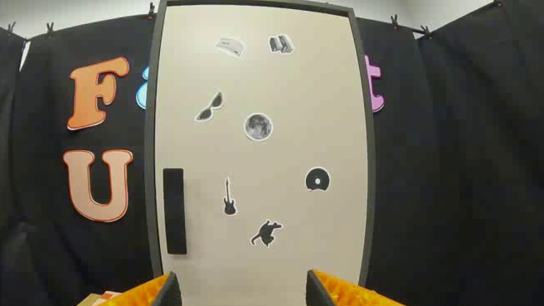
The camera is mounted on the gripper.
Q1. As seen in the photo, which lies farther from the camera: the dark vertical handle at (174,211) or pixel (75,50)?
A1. pixel (75,50)

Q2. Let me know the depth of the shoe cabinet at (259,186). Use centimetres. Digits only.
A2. 39.6

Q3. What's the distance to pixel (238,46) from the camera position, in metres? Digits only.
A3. 0.404

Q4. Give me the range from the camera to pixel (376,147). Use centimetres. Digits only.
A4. 100.4

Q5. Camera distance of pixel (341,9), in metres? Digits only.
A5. 0.443

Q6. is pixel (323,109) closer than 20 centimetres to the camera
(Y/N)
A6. N

